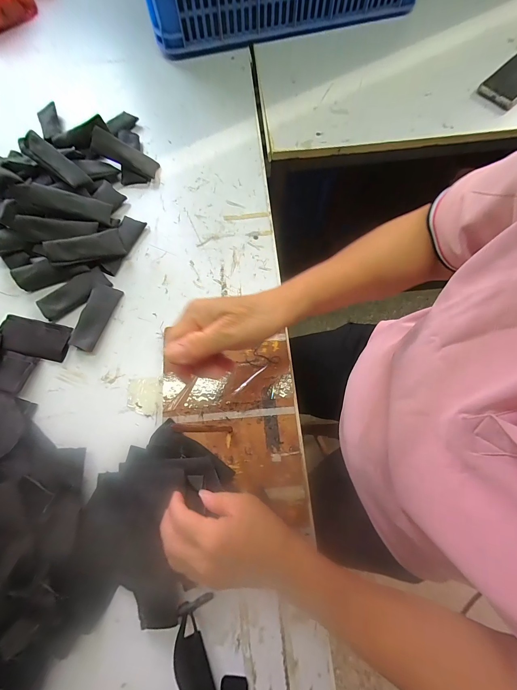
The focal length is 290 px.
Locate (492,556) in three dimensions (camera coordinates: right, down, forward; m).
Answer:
(0.157, 0.142, 0.198)

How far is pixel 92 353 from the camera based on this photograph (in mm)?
436

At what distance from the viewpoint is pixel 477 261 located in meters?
0.237

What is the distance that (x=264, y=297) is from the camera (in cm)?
25.4

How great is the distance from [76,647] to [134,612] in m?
0.069

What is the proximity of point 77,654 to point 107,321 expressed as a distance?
0.401 metres

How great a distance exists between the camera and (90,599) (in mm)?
322

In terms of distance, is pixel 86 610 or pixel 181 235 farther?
pixel 181 235

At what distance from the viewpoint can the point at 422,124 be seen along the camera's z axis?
54.4 centimetres

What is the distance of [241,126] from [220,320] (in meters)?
0.528

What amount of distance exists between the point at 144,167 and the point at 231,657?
0.702 m

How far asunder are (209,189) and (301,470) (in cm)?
48.3

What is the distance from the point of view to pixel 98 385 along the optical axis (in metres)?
0.422

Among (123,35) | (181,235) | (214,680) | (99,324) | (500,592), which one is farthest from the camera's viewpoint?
(123,35)

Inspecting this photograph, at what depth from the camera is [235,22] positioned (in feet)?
1.943

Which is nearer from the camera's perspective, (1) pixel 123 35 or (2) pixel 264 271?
(2) pixel 264 271

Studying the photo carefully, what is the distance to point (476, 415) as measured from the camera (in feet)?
0.714

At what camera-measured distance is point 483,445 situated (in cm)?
21.6

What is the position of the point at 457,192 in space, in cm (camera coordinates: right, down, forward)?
(18.3, -14.0, 27.1)

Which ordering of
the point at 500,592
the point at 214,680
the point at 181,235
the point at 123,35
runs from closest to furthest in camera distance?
the point at 500,592, the point at 214,680, the point at 181,235, the point at 123,35

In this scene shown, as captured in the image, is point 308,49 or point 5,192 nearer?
point 5,192

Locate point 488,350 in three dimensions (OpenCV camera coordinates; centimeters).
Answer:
(17.0, 0.4, 21.8)

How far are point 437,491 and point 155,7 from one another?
2.895 feet
